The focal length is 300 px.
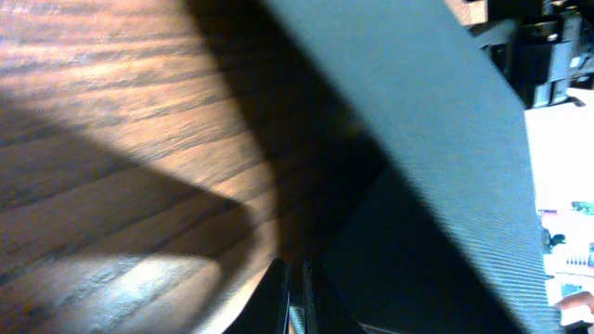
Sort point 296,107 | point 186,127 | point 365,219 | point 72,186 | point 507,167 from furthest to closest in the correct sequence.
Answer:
1. point 365,219
2. point 296,107
3. point 507,167
4. point 186,127
5. point 72,186

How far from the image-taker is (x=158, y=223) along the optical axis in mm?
79

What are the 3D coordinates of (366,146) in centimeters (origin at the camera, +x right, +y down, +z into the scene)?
(4.2, -1.4, 19.0)

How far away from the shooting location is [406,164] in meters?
0.07

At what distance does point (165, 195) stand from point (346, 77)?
5.7 centimetres

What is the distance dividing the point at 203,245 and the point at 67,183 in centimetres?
3.9

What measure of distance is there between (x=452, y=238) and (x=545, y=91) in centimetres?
22.6

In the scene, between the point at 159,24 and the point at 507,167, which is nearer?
the point at 159,24

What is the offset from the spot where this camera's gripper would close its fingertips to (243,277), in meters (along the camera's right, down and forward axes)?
(-0.018, 0.004, 0.007)

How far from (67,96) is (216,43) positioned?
0.158 ft

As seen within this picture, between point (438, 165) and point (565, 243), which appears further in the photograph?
point (565, 243)

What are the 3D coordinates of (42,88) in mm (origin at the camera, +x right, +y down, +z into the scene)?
(-53, -16, 61)

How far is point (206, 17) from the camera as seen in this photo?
0.10 metres

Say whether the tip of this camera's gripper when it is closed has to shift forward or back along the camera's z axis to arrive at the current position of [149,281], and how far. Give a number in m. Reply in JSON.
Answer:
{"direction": "back", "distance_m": 0.019}

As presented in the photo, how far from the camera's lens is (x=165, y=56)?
0.275 ft

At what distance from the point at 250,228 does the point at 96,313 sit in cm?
4.9

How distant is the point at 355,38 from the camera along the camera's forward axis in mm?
89

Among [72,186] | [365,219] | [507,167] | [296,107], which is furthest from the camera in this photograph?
[365,219]

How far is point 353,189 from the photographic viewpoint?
0.559 ft

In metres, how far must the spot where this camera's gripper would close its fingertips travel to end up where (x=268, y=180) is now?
0.04

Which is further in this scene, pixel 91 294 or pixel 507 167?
pixel 507 167

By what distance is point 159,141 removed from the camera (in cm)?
8.1

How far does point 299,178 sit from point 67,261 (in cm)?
8.5

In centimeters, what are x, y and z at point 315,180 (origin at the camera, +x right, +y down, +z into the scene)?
(0.7, 0.6, 14.0)

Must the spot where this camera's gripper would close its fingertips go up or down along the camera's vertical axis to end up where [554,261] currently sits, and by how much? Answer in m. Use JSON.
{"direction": "down", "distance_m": 0.608}

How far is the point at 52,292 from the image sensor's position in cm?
6.1

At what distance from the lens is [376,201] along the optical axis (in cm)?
16.7
